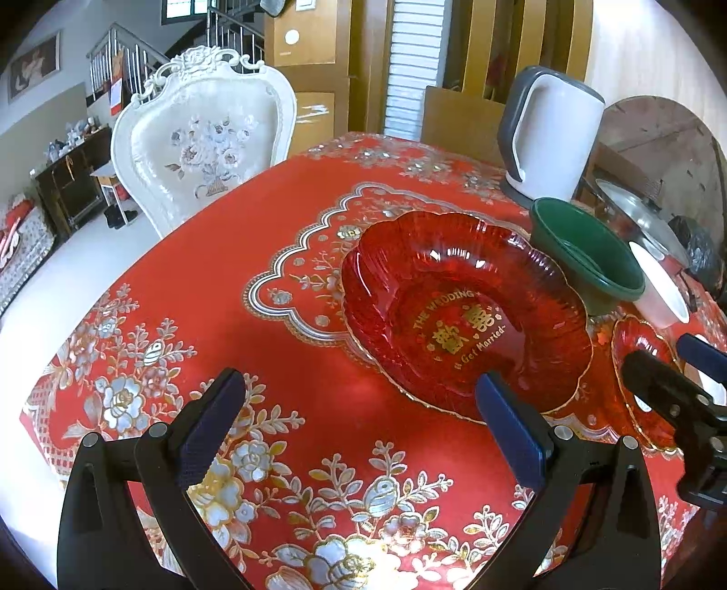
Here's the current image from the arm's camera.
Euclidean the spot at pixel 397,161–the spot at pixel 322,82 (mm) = 663
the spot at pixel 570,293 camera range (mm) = 193
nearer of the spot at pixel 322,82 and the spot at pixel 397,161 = spot at pixel 397,161
